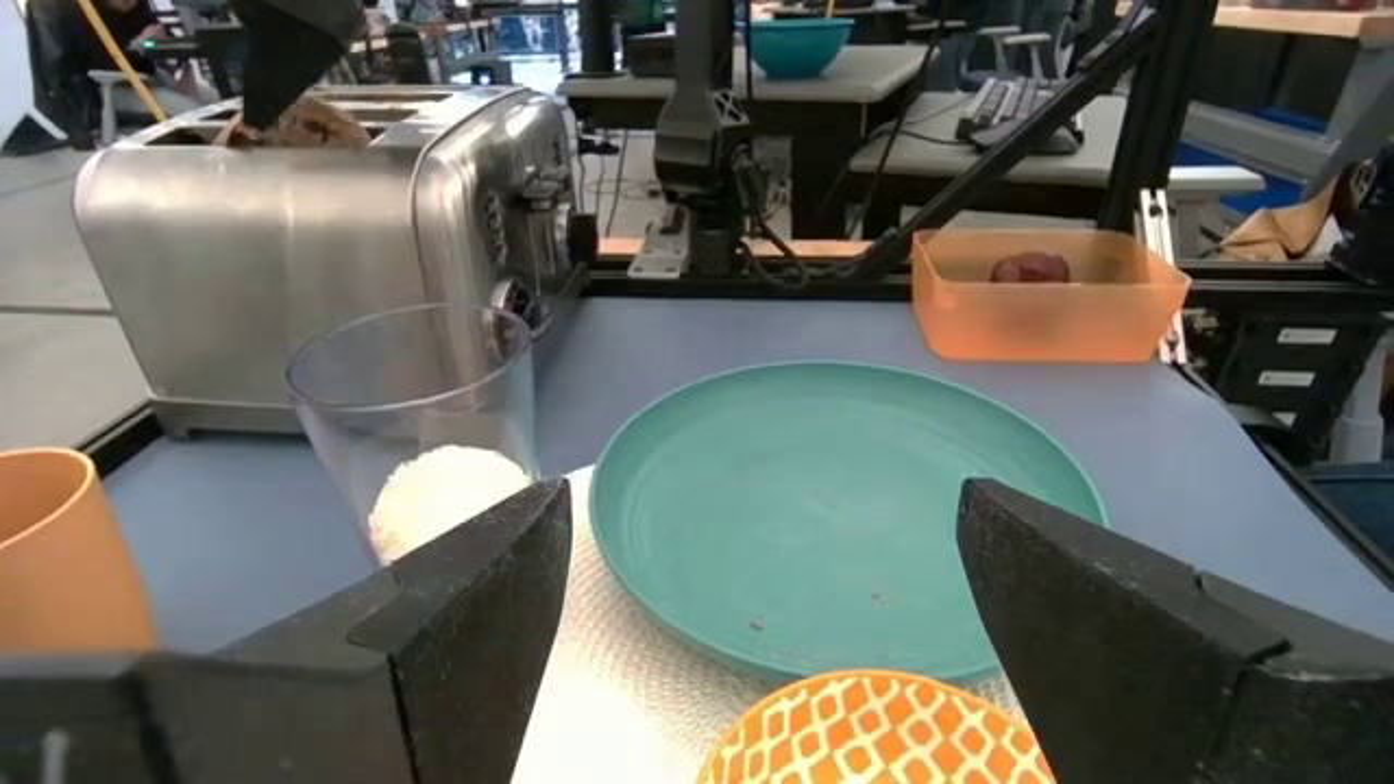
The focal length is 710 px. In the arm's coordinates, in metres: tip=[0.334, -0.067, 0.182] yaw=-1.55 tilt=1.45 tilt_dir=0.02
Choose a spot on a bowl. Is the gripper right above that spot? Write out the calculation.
Bowl: at (874, 730)
Where the gripper would land: below the picture
Offset right in the picture ≈ 0.045 m
Offset up in the picture ≈ 0.066 m
Picture right, in the arm's axes = (cos(yaw), sin(yaw)) = (cos(-1.55), sin(-1.55)) = (0.021, -1.000)
Picture up, in the arm's axes = (-sin(yaw), cos(yaw)) = (1.000, 0.021)
Move = offset right · picture right + offset up · picture up = 0.045 · (0.021, -1.000) + 0.066 · (1.000, 0.021) = (0.067, -0.044) m
Goal = tip + move = (0.334, -0.067) + (0.067, -0.044) = (0.401, -0.111) m
Distance to move = √(0.067² + (-0.044)²) = 0.080 m
Lined up (within 0.02 m)? 0.080 ≥ 0.02, so no
